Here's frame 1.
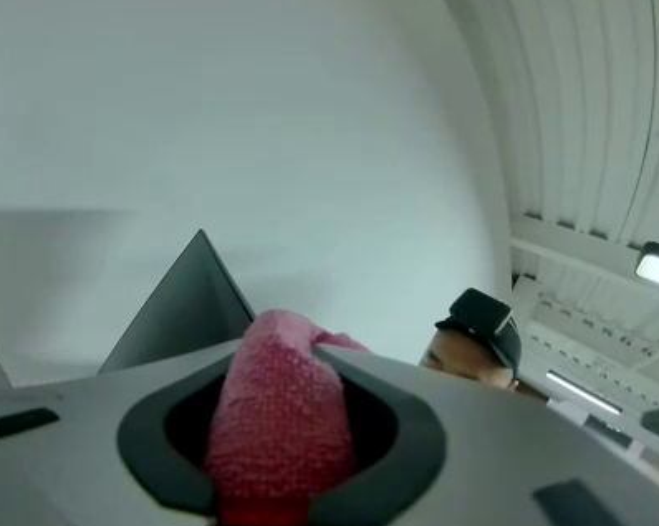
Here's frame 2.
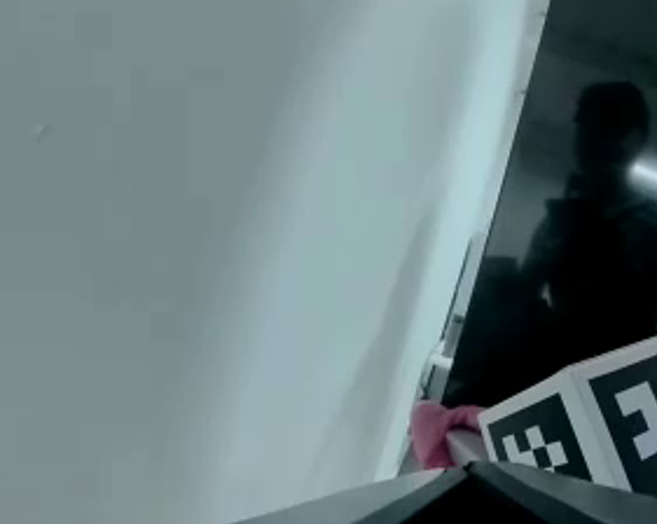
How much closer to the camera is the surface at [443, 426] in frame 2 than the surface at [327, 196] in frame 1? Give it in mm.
358 mm.
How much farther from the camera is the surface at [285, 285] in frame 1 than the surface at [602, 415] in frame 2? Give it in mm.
556 mm.
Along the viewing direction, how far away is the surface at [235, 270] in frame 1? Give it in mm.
542 mm.
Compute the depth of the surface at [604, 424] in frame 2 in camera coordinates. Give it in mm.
88 mm.
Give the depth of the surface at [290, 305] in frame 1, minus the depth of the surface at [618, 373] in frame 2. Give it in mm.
584 mm.
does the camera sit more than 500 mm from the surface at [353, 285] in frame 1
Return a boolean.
True
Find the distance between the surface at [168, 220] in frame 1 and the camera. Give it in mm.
409 mm.
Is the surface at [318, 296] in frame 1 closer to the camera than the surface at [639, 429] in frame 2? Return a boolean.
False
